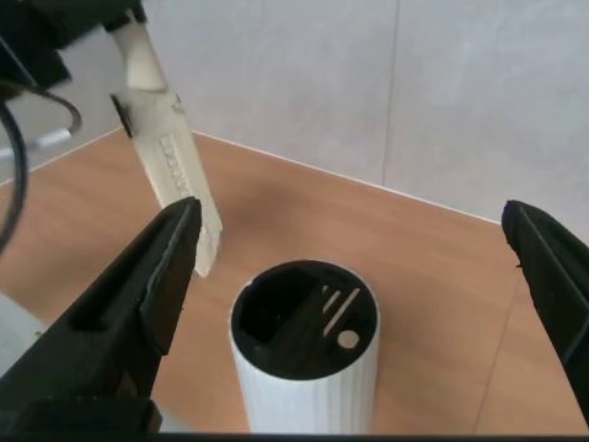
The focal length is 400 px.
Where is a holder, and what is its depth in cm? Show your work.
Location: (303, 394)
Edges: (232, 345), (377, 348)
Size in pixels = sqrt((377 - 232)**2 + (348 - 345)**2) = 145 px
True size ~ 13.7 cm
Depth = focal length * true size / size in pixels = 400 * 13.7 / 145 = 37.8 cm
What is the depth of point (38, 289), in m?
0.722
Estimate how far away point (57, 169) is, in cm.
104.0
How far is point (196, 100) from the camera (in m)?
1.045
